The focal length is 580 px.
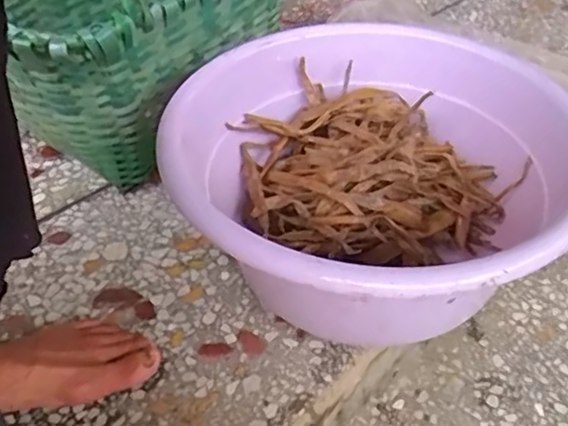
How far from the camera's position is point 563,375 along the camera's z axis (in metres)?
0.631

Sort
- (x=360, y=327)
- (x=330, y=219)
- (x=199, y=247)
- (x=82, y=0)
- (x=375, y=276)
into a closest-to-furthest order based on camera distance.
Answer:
(x=375, y=276)
(x=360, y=327)
(x=330, y=219)
(x=199, y=247)
(x=82, y=0)

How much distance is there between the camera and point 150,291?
58.8 cm

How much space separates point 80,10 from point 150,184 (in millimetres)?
251

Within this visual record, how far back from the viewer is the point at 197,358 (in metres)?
0.528

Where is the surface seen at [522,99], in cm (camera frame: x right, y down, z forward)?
(24.1, -11.5, 56.4)

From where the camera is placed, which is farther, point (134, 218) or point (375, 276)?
point (134, 218)

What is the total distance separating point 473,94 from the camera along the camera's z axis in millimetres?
611

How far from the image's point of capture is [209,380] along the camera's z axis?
1.684ft

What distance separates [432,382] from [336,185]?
0.819 feet

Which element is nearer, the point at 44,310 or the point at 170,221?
the point at 44,310

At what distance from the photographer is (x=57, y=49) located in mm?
516

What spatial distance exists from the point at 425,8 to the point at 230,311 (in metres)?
0.716

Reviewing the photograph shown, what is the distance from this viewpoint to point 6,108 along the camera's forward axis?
0.299m

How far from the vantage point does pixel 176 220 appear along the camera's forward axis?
655 mm

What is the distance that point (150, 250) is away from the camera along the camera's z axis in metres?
0.629

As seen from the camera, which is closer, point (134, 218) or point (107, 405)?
point (107, 405)

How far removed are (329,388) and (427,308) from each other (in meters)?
0.119

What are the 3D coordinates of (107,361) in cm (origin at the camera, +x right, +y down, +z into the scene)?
(-14.7, 12.5, 50.0)

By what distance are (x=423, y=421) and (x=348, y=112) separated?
34.0 cm

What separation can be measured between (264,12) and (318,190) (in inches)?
11.18

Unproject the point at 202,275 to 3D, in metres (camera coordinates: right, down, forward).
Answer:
(-0.083, 0.065, 0.600)

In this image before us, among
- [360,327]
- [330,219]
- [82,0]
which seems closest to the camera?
[360,327]
